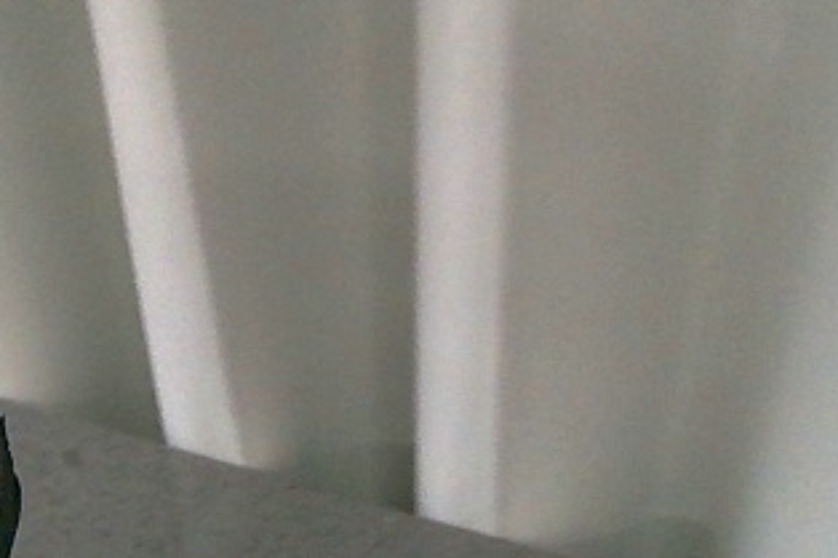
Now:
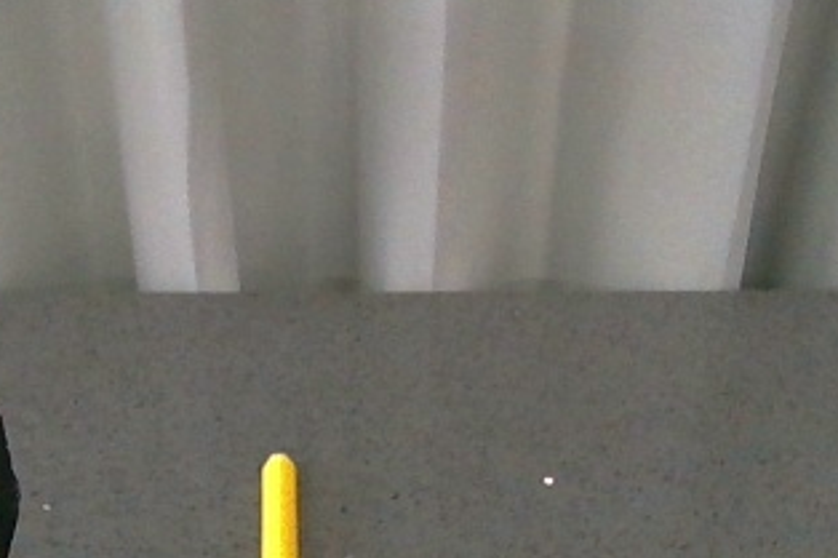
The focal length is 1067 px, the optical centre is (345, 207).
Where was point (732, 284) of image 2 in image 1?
out of view
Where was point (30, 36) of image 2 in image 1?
[678, 259]
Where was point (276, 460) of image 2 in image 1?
out of view
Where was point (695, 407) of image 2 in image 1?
out of view
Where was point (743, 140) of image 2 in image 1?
out of view
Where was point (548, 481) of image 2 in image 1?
out of view
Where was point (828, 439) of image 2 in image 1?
out of view
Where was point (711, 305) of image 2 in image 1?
out of view
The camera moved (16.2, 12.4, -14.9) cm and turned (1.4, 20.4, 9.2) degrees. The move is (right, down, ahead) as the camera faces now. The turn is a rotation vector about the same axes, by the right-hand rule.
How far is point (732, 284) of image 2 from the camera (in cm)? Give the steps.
Match in image 1: out of view, so can't triangulate
Depth by eye ≈ 66.3 cm
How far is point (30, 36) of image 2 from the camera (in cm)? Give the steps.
Match in image 1: (678, 259)
Lens distortion: small
With the camera's turn undone = (678, 259) rotated by (-1.4, -20.4, -9.2) degrees = (295, 261)
Parallax in x = 295 - 30 = 265 px
Pixels from centre = 295 - 345 = -50 px
Depth = (focal length × move right - pixels from centre × move ahead) / parallax = (1067 × 16.2 - (-50) × (-14.9)) / 265 = (17285.4 - 745) / 265 = 16540.4 / 265 = 62.4 cm
